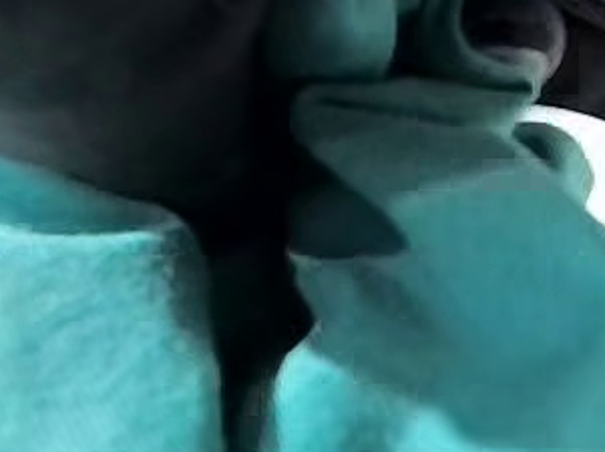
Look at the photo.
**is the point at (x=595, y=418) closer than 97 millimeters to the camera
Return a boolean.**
True

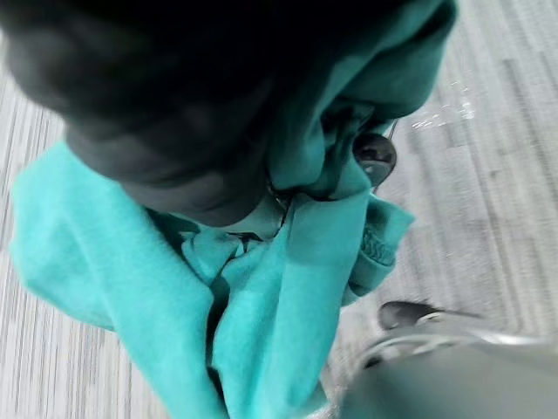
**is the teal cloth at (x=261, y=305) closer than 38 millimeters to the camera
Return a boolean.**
False

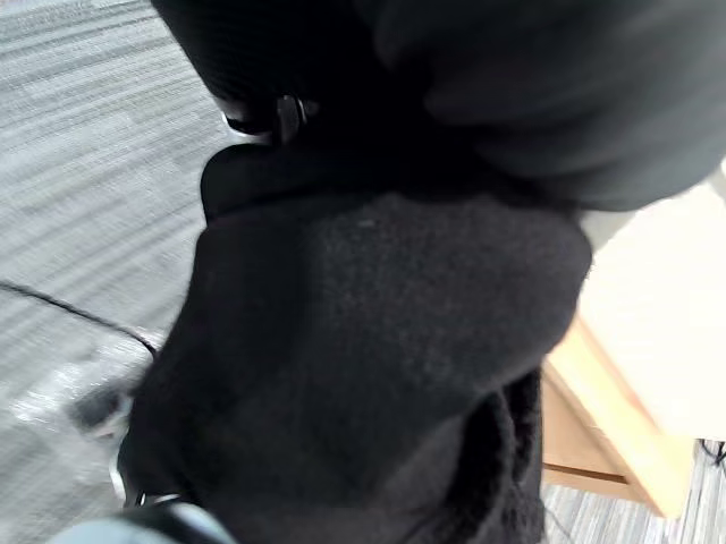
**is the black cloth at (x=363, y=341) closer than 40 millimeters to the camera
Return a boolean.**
False

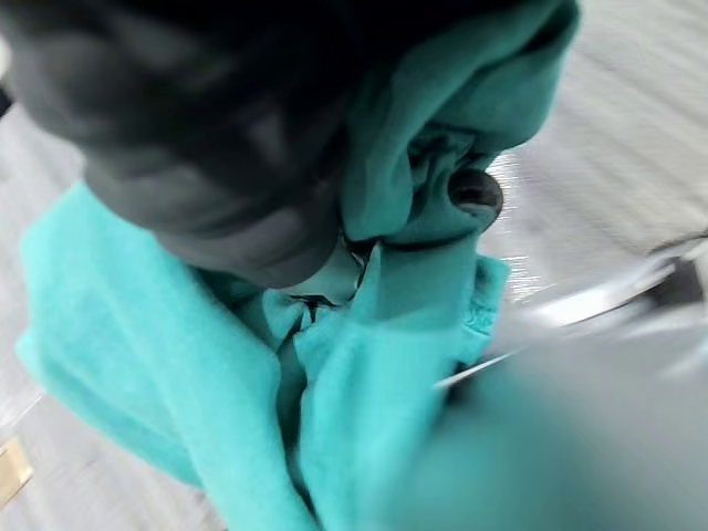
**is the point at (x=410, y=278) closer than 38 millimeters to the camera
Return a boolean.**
False

